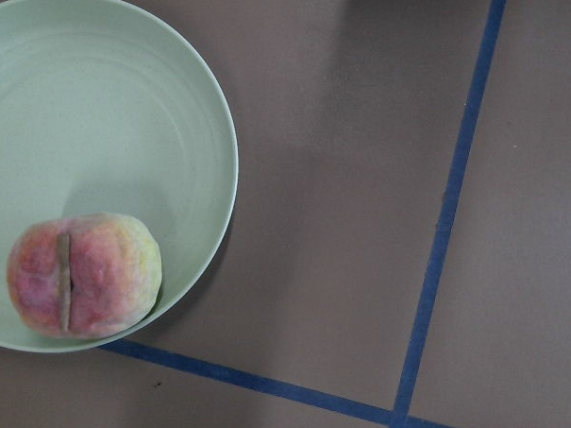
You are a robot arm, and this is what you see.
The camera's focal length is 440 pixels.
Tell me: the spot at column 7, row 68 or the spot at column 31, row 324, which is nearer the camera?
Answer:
spot at column 31, row 324
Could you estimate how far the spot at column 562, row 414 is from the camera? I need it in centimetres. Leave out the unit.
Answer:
28.6
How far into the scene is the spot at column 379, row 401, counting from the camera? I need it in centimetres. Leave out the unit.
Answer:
28.6
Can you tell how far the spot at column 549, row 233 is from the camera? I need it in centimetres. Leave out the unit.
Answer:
29.4
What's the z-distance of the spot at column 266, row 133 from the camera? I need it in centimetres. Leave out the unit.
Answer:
30.1
